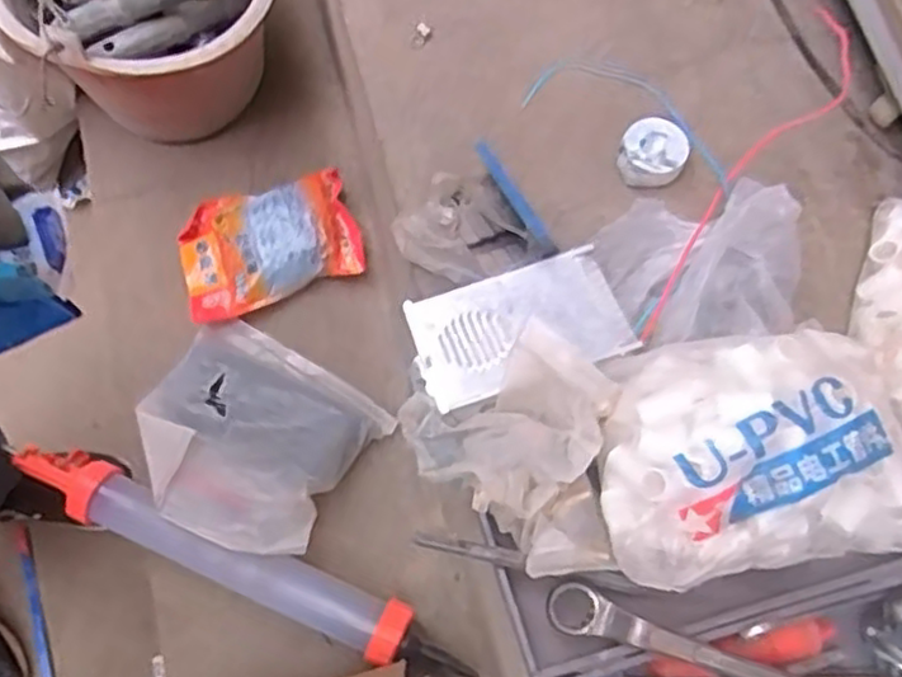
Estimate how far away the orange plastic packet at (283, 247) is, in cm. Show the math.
Opposite edges: (182, 274), (359, 225)
Actual span ≈ 20.7 cm
Span in pixels = √((359 - 182)² + (274 - 225)²) = 184 px
Focal length ≈ 840 px
Distance from the camera = focal length × actual span / span in pixels = 840 × 20.7 / 184 = 94.5 cm
